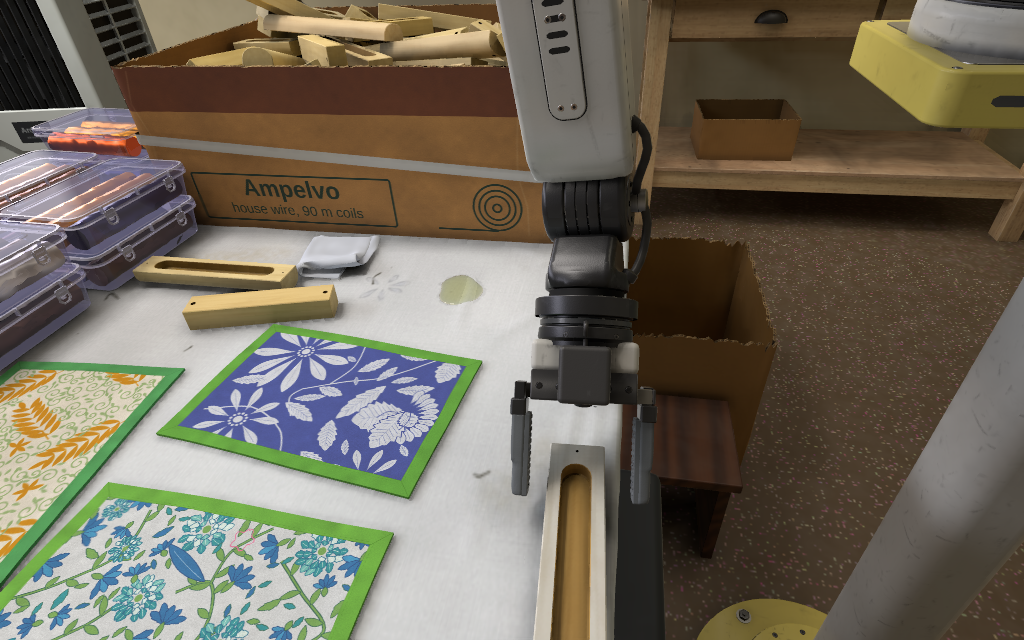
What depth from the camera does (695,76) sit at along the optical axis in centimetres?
252.9

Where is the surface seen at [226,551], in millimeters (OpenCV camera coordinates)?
(-193, 157, 383)

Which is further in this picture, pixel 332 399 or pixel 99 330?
pixel 99 330

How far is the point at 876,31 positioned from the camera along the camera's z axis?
39.0 cm

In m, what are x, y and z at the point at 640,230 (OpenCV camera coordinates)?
(0.528, -0.368, 2.328)

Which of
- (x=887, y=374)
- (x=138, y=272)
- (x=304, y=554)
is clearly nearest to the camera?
(x=304, y=554)

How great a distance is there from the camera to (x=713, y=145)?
7.318 feet

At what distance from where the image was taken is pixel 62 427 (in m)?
0.485

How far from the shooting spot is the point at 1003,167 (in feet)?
6.868

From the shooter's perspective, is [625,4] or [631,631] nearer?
[625,4]

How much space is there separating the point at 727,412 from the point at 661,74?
1.371 metres

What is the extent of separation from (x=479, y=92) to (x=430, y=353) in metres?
0.295

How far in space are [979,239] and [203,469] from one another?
269.0 centimetres

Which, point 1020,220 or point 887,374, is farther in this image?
point 1020,220

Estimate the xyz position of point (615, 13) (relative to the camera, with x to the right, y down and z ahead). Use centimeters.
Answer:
(5.4, -16.1, 29.7)

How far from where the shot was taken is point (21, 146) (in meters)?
2.057

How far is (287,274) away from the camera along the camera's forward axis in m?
0.641

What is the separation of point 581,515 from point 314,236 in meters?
0.545

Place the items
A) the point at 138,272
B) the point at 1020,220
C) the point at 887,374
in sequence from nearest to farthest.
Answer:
1. the point at 138,272
2. the point at 887,374
3. the point at 1020,220

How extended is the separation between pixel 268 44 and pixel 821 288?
1.816m

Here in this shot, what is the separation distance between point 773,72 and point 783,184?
62.7 cm

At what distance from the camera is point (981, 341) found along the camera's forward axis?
168.0 cm

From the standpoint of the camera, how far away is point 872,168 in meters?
2.133
